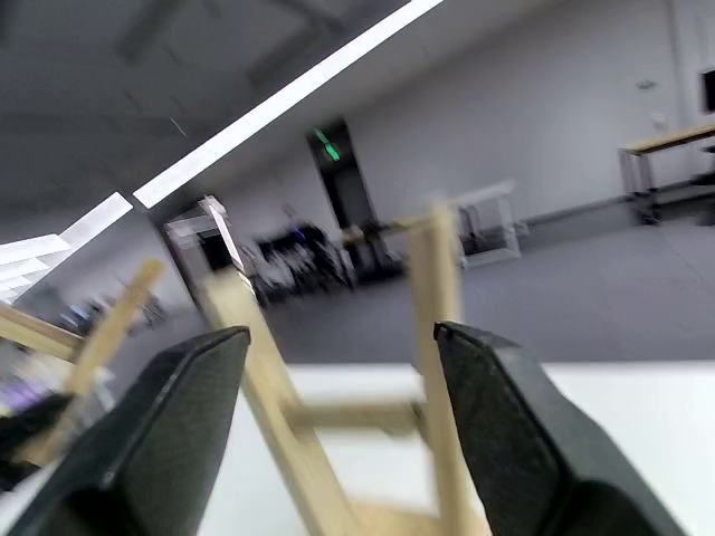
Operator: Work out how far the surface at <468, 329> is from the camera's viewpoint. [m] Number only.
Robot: 0.088
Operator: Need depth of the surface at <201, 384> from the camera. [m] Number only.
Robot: 0.073
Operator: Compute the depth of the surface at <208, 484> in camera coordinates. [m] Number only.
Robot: 0.075
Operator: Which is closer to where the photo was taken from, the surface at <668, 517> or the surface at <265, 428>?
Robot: surface at <668, 517>
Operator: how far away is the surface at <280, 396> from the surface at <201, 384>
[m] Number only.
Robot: 0.146
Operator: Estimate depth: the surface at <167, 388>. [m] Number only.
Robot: 0.063
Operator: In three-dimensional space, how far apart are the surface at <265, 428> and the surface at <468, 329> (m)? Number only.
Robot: 0.162
